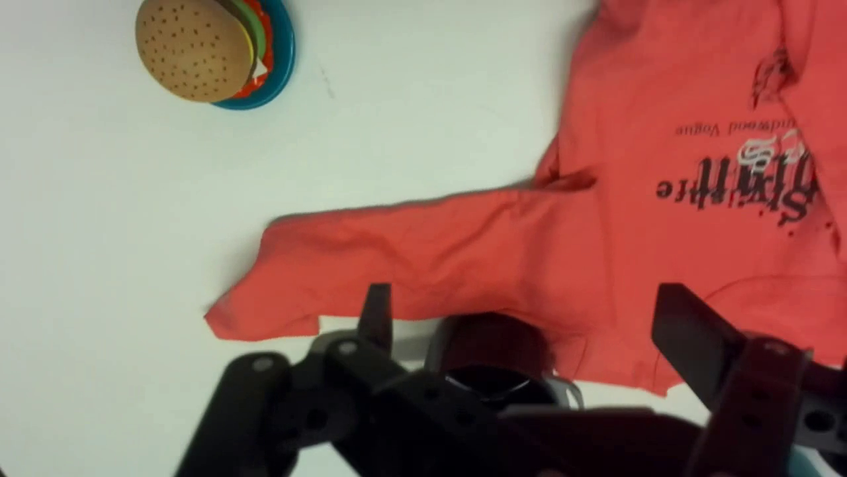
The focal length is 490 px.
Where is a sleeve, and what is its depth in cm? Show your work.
Position in the image: (492, 250)
Edges: (251, 270), (600, 255)
Size in the image = sqrt((600 - 251)**2 + (270 - 255)**2) = 349 px
Actual size ~ 28.6 cm
Distance = focal length * actual size / size in the image = 490 * 28.6 / 349 = 40.2 cm
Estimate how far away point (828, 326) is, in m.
0.398
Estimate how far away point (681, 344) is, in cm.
14.2
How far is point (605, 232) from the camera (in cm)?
38.9
